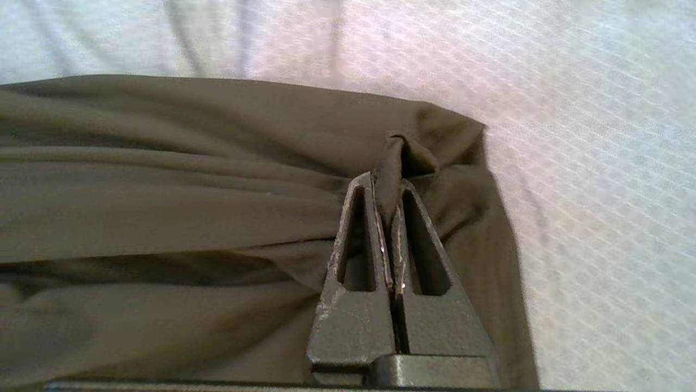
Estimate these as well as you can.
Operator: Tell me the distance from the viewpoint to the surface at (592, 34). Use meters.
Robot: 0.185 m
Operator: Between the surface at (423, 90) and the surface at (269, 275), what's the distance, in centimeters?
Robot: 12.0 cm
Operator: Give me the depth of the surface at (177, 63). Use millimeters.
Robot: 192 mm
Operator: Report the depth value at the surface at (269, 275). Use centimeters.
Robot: 15.2 cm
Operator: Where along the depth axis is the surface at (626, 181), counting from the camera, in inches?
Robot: 6.5 in
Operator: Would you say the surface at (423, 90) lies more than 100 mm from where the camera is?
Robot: yes
